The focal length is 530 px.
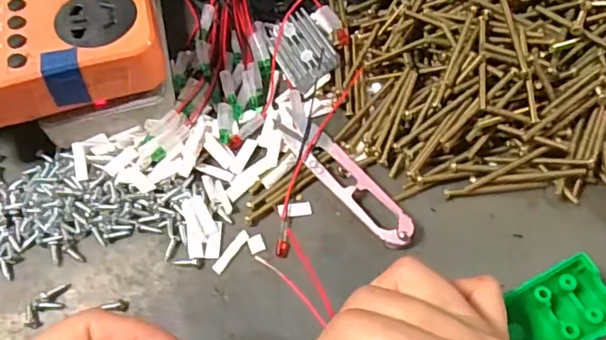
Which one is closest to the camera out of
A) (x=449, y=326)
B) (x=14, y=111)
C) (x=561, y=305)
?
(x=449, y=326)

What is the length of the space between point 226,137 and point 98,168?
0.075 meters

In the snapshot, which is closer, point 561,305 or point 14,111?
point 561,305

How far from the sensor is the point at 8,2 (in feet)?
0.929

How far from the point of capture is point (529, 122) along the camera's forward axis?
0.933 ft

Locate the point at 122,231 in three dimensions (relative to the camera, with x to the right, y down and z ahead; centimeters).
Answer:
(-9.8, 3.3, 28.8)

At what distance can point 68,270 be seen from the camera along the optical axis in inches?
11.12

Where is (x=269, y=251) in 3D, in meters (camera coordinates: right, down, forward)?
(-0.018, 0.043, 0.279)

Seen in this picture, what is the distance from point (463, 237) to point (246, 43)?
0.179m

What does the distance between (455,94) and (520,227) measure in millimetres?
79

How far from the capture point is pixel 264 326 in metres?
0.260

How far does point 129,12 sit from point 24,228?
0.431 feet

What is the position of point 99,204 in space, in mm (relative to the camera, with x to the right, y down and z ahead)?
(-112, 19, 293)

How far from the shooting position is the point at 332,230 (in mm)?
283

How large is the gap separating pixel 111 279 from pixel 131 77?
4.20 inches

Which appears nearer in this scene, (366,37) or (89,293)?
(89,293)

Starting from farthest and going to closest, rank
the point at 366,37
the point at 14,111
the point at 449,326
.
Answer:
the point at 366,37 → the point at 14,111 → the point at 449,326

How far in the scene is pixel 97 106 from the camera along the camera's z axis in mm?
296

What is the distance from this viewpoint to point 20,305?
27.6cm

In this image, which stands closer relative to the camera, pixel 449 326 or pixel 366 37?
pixel 449 326

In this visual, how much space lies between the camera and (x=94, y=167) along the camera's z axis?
0.304m

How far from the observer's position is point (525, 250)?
0.885ft

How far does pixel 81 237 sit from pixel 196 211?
65mm
